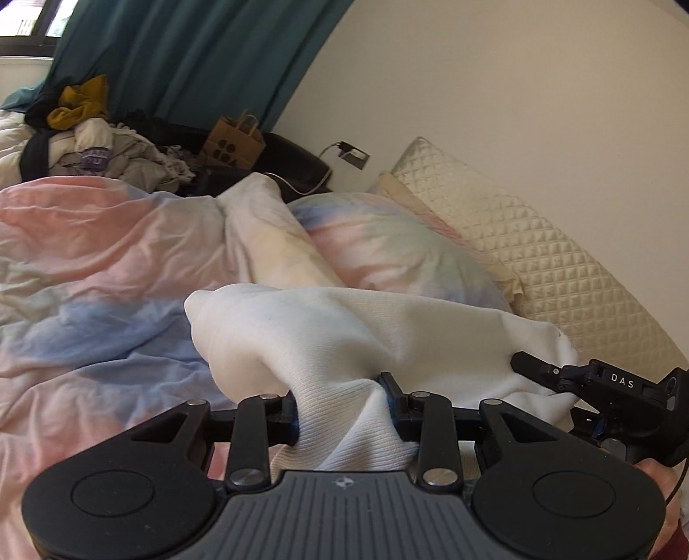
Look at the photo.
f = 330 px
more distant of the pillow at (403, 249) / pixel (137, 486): The pillow at (403, 249).
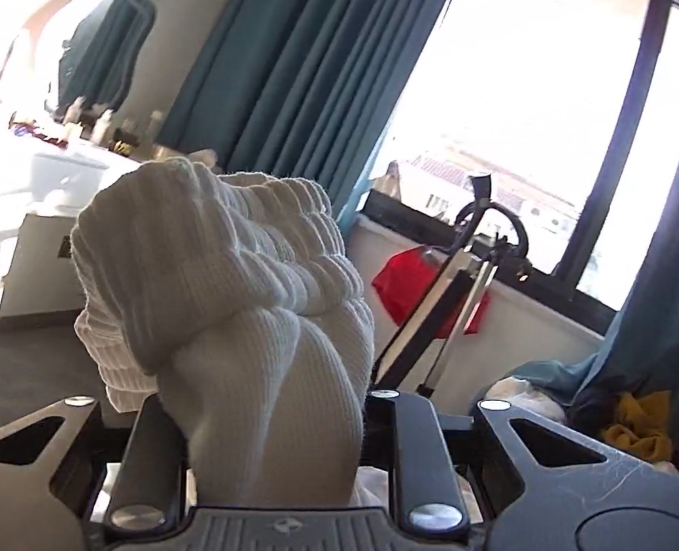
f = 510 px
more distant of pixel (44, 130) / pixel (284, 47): Pixel (284, 47).
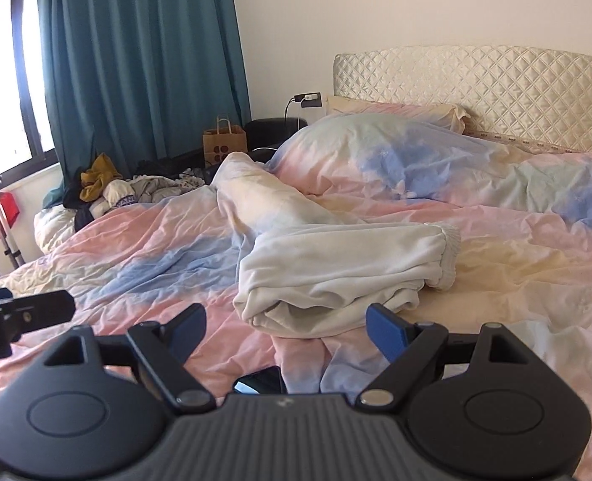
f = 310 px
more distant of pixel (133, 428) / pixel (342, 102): Pixel (342, 102).
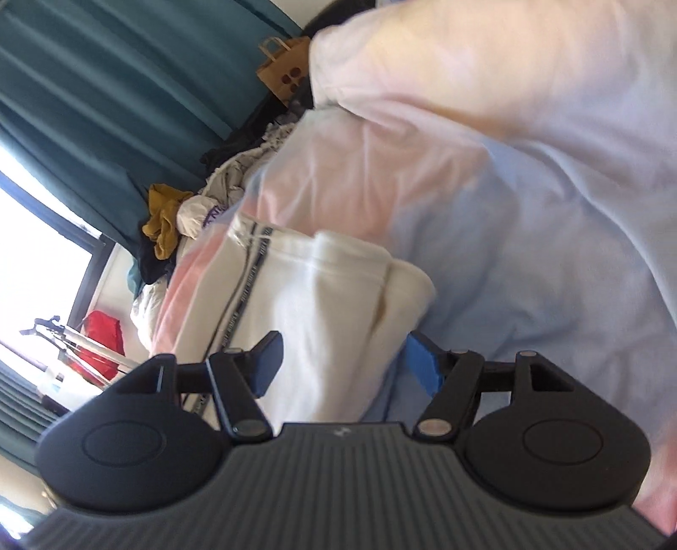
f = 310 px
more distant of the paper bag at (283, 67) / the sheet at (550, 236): The paper bag.
